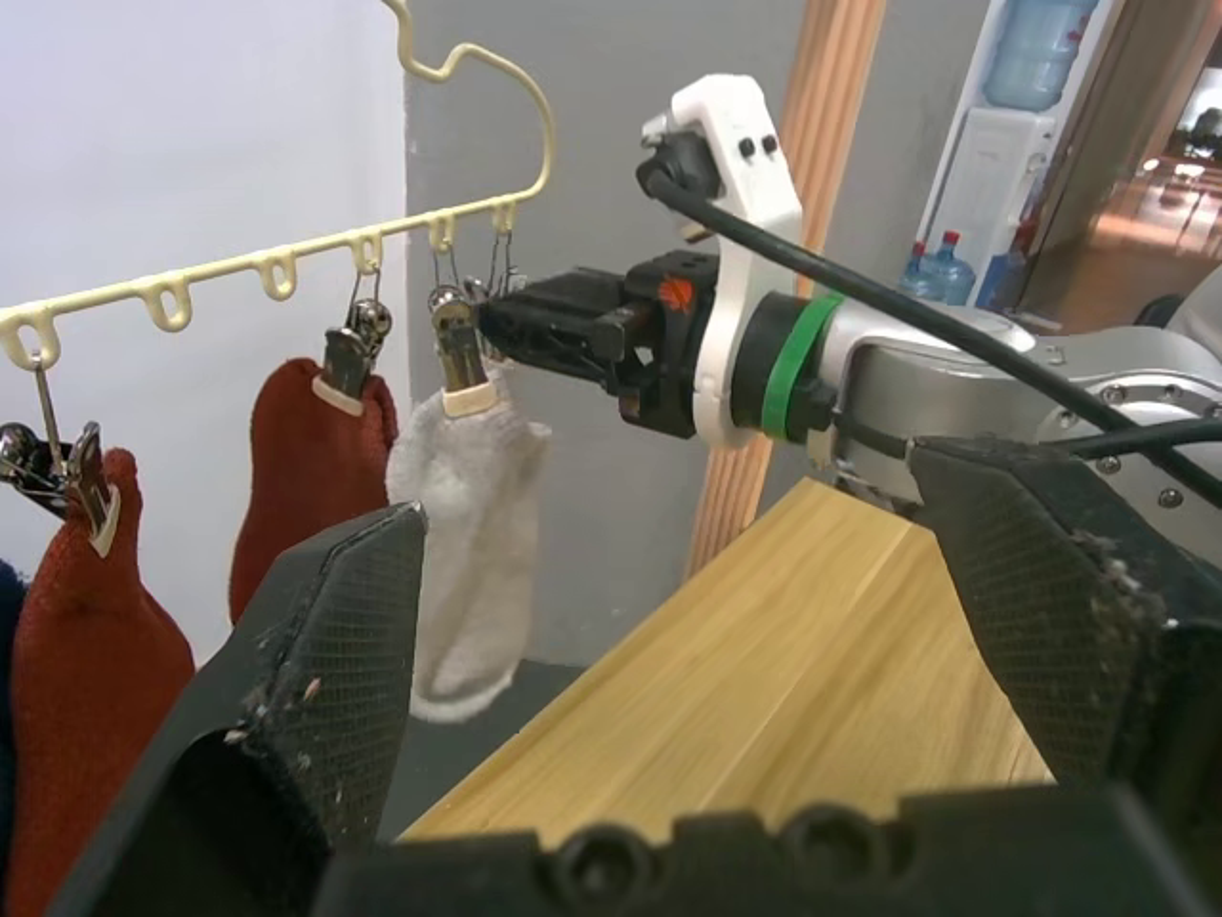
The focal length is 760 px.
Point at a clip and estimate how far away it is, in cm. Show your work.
Pixel: (363, 348)
Opposite edges: (330, 330), (381, 347)
Span in the image = sqrt((381 - 330)**2 + (347 - 330)**2) = 54 px
Real span ~ 1.9 cm
Distance = focal length * real span / span in the image = 760 * 1.9 / 54 = 26.7 cm
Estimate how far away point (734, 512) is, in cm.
57.2
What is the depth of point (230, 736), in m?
0.060
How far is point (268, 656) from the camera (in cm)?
6.7
